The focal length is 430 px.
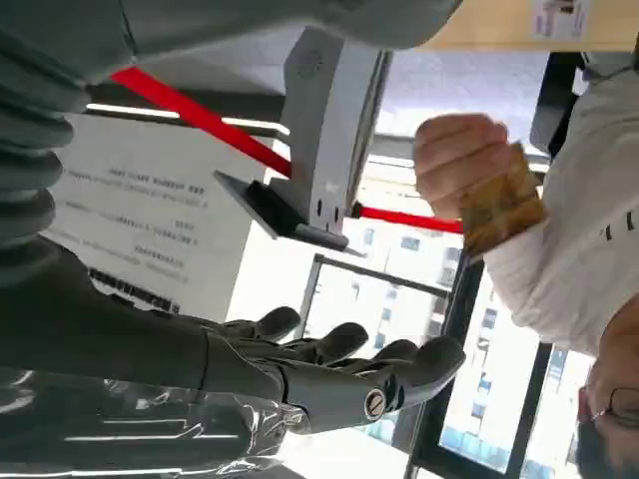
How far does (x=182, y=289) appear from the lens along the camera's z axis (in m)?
3.069

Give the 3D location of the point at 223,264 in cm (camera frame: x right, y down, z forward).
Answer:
(-64.8, 17.3, 297.3)

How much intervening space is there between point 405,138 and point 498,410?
208.5 cm

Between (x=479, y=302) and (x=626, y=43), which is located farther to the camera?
(x=479, y=302)

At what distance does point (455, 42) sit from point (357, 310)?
3.204 m

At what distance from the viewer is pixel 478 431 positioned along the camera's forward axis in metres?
2.905

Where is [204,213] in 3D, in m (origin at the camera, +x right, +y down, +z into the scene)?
(-0.817, -0.189, 3.137)

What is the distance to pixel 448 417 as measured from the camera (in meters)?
3.004

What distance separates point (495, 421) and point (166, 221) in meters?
2.749

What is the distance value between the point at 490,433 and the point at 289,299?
1.757 m

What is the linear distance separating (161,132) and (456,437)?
320.3 cm

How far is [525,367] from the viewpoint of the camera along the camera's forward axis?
286.9cm

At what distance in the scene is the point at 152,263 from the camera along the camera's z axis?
323.4 cm

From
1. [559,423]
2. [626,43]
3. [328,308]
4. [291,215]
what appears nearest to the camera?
[626,43]

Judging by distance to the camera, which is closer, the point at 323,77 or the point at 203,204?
the point at 323,77

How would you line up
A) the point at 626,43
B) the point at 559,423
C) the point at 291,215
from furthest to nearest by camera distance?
the point at 559,423 → the point at 291,215 → the point at 626,43

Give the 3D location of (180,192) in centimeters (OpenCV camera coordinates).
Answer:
(-103.0, -35.3, 327.7)

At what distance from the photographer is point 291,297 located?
3519 millimetres

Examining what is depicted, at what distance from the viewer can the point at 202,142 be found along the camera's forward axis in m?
3.308

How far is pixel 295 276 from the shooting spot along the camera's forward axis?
11.518 ft

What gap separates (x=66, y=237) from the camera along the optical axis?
144.82 inches

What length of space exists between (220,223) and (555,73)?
2.564 metres

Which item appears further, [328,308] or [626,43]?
[328,308]
